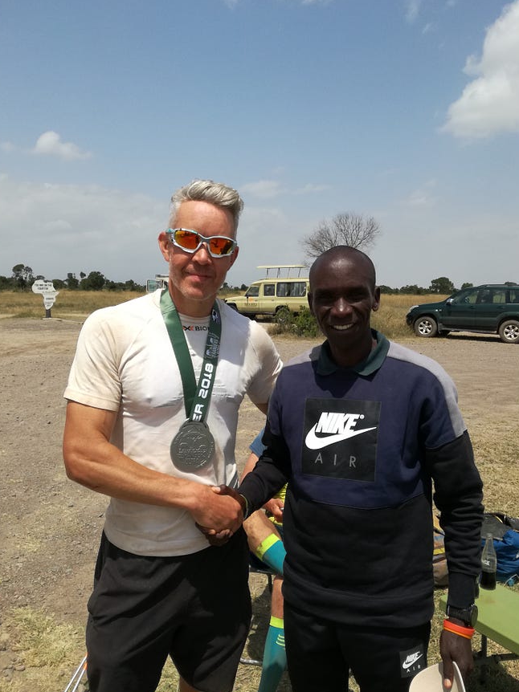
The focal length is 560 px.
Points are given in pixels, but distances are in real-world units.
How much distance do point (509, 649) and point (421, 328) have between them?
1623 cm

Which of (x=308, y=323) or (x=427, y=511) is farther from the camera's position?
(x=308, y=323)

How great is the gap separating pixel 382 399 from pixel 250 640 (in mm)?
2312

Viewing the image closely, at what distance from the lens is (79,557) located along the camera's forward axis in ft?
13.4

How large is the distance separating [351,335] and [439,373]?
0.29 metres

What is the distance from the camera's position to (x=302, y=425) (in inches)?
70.6

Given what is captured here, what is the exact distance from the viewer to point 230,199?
6.43 feet

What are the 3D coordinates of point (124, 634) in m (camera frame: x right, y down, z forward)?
(-0.43, 0.93, 1.80)

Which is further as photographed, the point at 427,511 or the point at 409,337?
the point at 409,337

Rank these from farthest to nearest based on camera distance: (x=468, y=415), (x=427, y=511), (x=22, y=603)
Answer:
1. (x=468, y=415)
2. (x=22, y=603)
3. (x=427, y=511)

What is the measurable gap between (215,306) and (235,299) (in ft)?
72.4

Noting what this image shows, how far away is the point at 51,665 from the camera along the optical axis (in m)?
2.95

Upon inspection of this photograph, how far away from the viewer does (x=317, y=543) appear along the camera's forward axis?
171 cm

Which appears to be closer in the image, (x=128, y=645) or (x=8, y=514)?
(x=128, y=645)

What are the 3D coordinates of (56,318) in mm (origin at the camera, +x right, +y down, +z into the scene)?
(-8688, -1191, 23960)

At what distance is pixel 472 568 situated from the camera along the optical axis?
168 centimetres

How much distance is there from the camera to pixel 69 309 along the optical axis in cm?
3289

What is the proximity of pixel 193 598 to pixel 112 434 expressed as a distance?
24.0 inches

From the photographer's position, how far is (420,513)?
5.49 ft

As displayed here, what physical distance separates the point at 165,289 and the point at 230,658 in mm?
1322

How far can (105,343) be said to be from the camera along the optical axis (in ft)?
5.88

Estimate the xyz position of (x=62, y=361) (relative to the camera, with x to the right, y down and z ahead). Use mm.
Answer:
(-4210, 333, 11944)

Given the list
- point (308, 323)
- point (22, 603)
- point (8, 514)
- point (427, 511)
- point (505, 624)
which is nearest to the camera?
point (427, 511)
